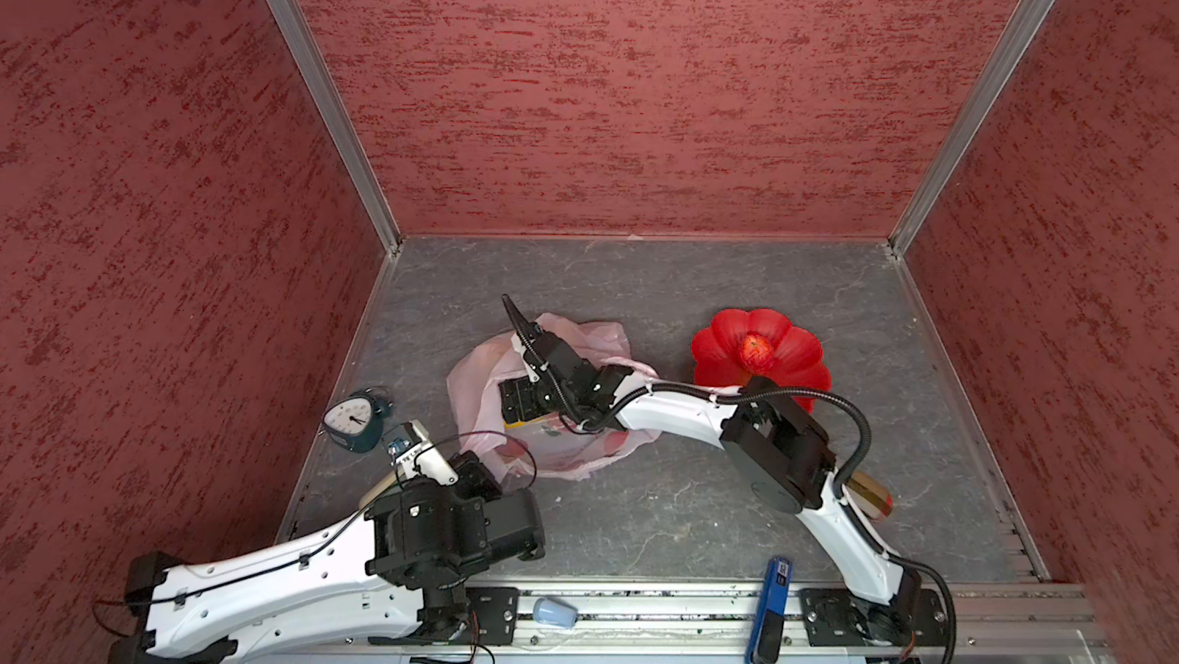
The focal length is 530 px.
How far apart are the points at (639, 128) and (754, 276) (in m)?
0.411
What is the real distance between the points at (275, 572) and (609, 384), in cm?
39.7
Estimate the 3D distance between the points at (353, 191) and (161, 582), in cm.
82.7
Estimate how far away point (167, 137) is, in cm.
65.6
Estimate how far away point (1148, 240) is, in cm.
68.7
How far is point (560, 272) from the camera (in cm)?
118.6
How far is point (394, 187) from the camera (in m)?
1.168
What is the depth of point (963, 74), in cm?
96.8
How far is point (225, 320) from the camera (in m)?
0.752
